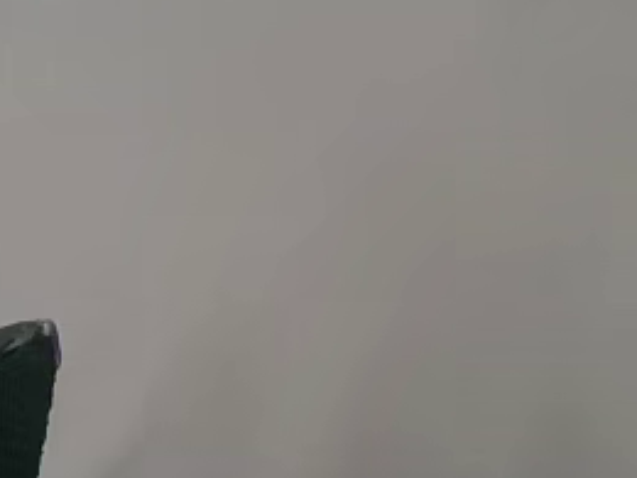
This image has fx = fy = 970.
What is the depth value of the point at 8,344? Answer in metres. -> 0.089 metres.
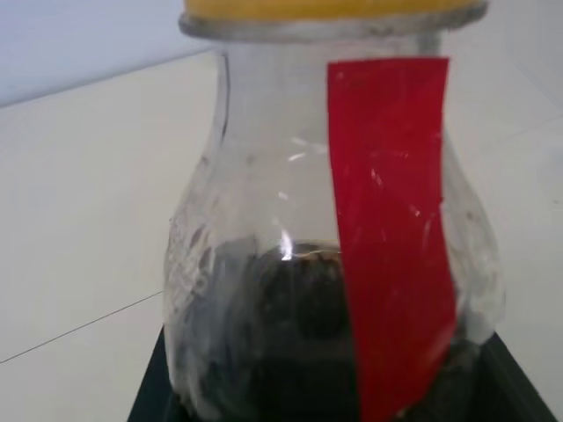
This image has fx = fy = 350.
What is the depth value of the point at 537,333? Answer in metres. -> 0.149 metres.
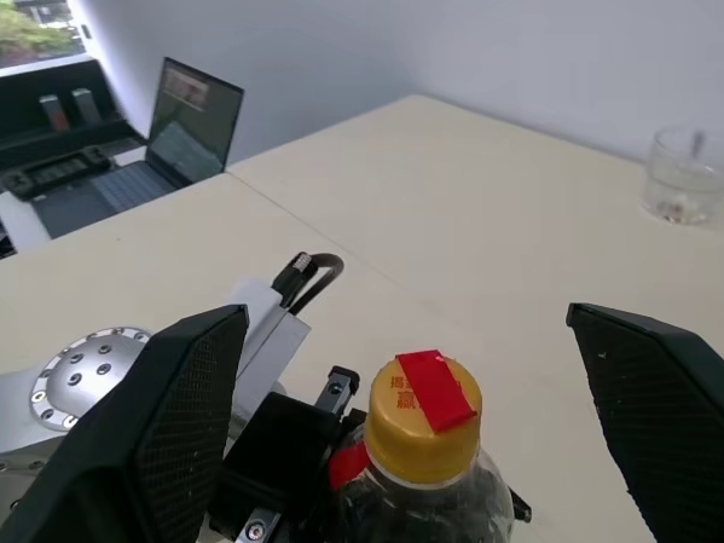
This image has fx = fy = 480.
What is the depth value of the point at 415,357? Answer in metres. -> 0.136 metres.
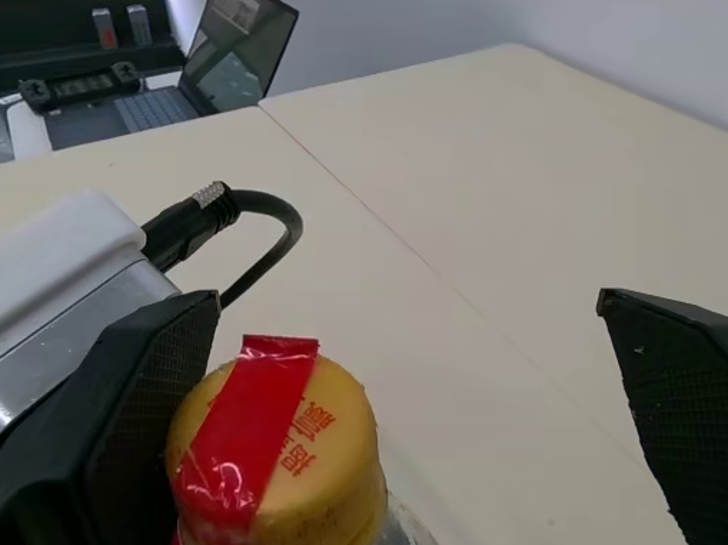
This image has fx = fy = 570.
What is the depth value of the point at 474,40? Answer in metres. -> 0.815 metres.
